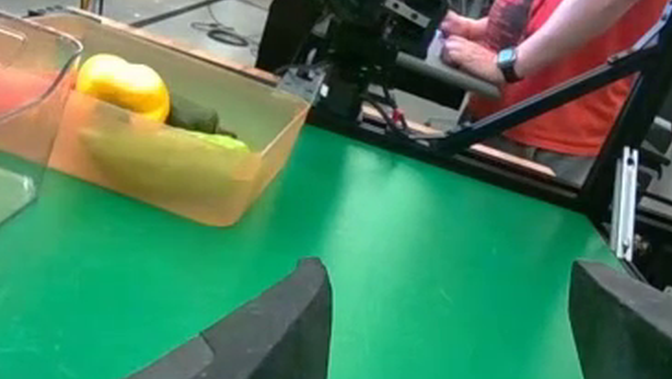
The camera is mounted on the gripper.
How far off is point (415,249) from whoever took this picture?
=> 53.9 centimeters or so.
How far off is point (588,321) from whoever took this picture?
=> 9.4 centimeters or so.
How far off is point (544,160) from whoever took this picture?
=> 93.7 centimeters or so.
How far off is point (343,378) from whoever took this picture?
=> 35.8 centimeters or so.
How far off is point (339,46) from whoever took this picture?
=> 71.7 centimeters or so.
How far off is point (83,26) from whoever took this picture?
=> 61.1 centimeters or so.
